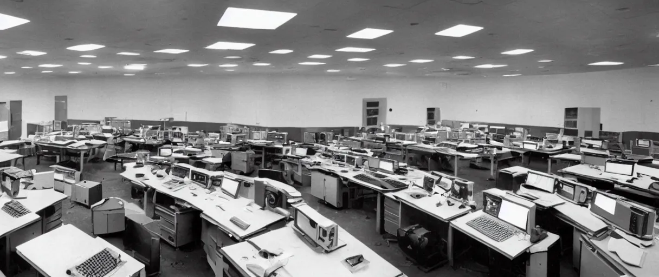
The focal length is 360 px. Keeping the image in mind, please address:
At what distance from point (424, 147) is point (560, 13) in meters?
6.27

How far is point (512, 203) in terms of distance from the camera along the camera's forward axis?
3959 millimetres

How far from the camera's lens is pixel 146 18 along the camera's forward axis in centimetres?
461

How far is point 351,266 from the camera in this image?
2896 millimetres

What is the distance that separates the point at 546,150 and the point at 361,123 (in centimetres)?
833

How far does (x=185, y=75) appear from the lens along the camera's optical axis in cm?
1627

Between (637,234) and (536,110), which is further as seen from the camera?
(536,110)

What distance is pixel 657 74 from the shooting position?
12.4 meters

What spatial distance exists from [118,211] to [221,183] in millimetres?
1522

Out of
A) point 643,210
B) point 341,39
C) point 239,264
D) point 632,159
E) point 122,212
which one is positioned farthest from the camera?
point 632,159

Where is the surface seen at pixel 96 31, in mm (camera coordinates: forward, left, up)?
(5543, 3603, 1657)

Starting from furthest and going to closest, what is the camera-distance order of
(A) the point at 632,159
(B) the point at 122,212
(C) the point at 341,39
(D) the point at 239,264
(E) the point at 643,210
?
(A) the point at 632,159
(C) the point at 341,39
(B) the point at 122,212
(E) the point at 643,210
(D) the point at 239,264

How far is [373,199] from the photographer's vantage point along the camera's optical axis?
7.22 metres

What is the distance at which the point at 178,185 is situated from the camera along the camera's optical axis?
5.38 m

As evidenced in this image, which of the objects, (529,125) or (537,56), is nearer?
(537,56)

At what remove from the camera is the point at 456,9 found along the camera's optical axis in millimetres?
4230

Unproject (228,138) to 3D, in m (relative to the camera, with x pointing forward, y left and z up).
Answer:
(11.38, 3.21, -0.01)

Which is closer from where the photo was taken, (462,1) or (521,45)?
(462,1)

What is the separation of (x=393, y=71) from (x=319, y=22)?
912 cm

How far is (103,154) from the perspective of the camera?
10.9 meters

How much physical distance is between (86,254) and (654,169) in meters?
8.93

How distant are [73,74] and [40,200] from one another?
14435 millimetres

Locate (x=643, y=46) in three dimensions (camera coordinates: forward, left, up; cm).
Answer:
(707, -619, 183)
